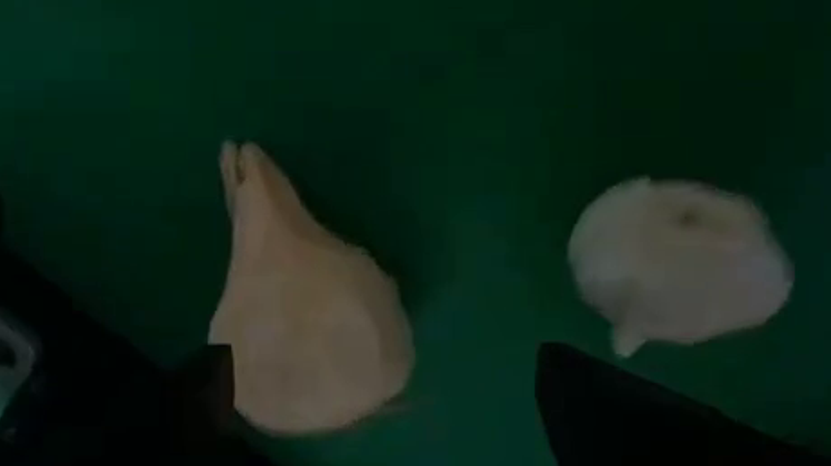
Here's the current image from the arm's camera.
cream garlic bulb in frame ... yes
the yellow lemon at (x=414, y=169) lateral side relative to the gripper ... not found
